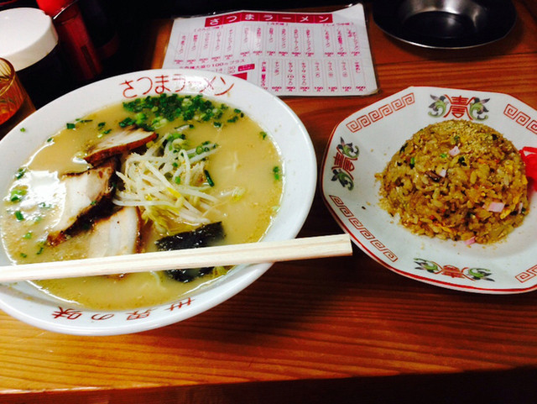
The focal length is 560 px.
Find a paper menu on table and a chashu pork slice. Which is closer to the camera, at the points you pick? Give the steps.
Paper menu on table: pixel (280, 49), depth ≈ 65.4 cm
Chashu pork slice: pixel (83, 196), depth ≈ 43.3 cm
Depths: 43.3 < 65.4
Closer to the camera: chashu pork slice
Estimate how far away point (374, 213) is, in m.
0.45
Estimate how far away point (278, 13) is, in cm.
71.0
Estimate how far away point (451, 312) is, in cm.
39.0
